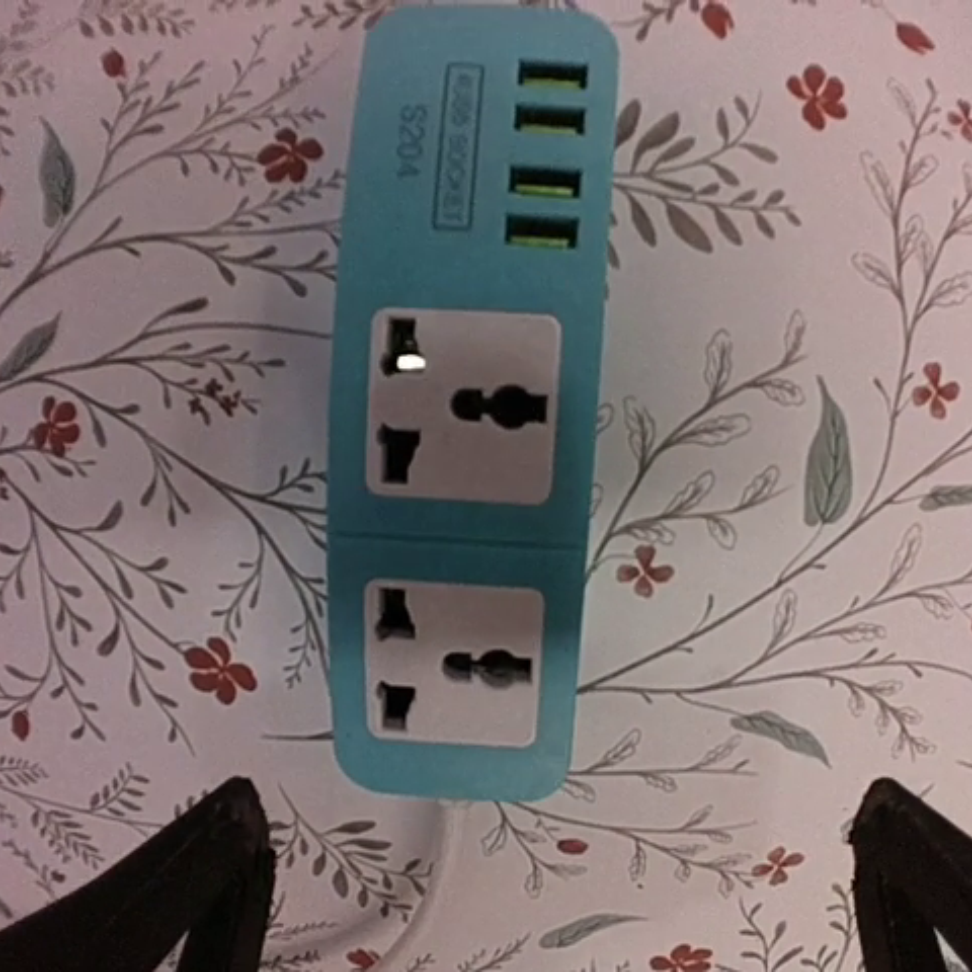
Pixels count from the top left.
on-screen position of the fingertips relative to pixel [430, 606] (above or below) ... below
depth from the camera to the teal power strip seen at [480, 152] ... 11 centimeters
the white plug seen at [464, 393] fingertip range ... 7 centimeters
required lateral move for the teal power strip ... left
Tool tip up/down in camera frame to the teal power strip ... up
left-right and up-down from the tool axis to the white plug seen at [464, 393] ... left 2 centimeters; up 5 centimeters
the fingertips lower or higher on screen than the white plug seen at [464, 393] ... lower
